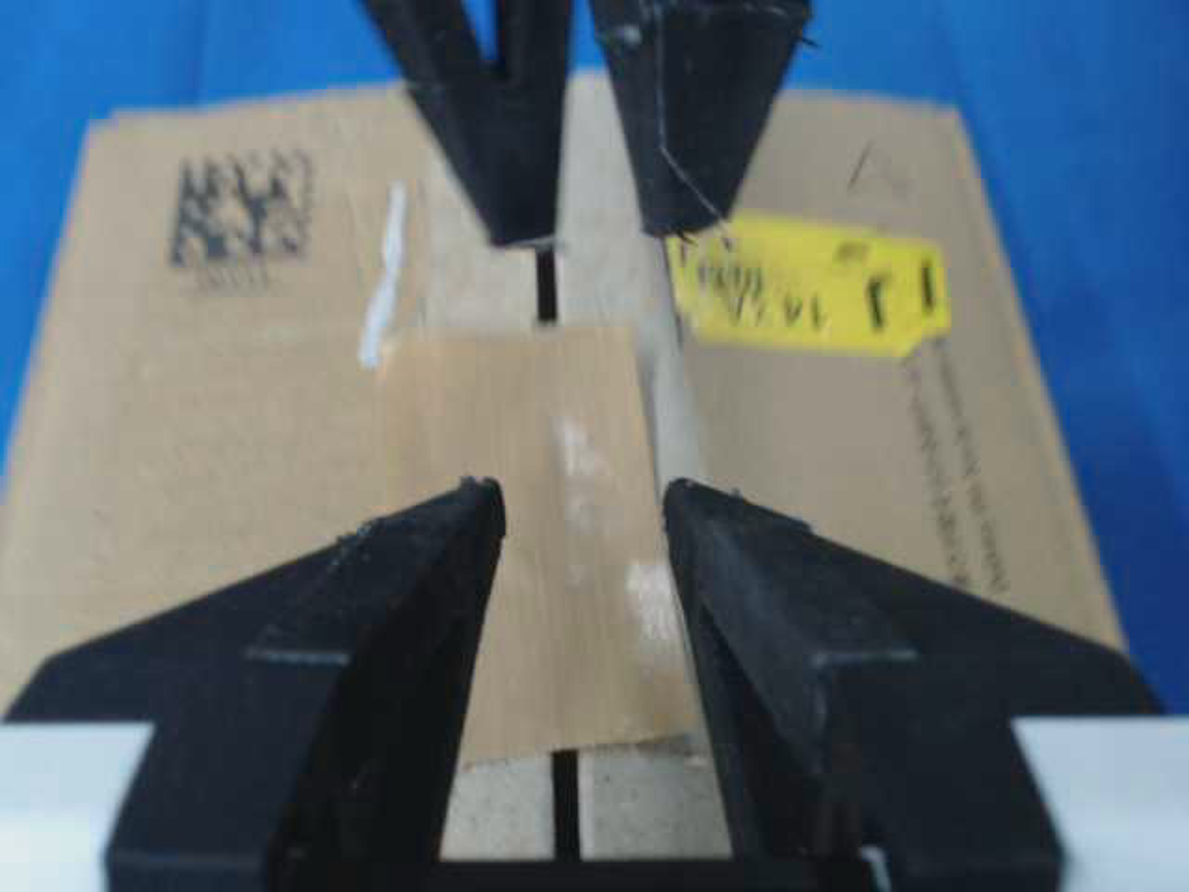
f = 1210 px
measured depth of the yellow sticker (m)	0.256
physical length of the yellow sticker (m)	0.061
